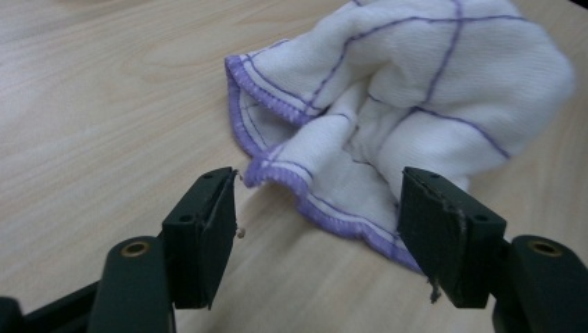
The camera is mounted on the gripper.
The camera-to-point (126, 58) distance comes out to 0.162 m.
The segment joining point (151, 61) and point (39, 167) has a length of 0.078 m.
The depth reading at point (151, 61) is 0.165 m.
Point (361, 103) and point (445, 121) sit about 0.038 m from each other.
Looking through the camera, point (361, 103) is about 0.143 m away.
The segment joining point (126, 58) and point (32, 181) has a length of 0.080 m.
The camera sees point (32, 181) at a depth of 0.115 m.
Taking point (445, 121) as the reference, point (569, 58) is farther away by 0.145 m.
